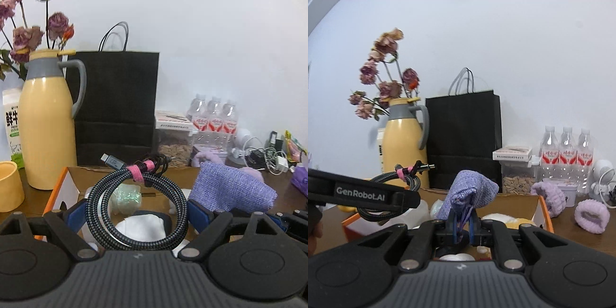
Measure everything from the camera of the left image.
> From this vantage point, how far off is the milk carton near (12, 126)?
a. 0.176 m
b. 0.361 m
b. 0.361 m
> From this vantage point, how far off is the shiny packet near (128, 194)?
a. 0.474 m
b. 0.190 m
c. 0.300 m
c. 0.300 m
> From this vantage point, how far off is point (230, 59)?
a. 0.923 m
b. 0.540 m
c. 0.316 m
b. 0.540 m
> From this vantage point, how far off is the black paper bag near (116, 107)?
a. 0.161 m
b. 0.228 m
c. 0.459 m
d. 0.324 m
c. 0.459 m
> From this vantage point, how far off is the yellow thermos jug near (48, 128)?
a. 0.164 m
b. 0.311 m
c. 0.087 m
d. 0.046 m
b. 0.311 m
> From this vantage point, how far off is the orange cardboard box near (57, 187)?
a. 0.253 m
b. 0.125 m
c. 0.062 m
a. 0.253 m
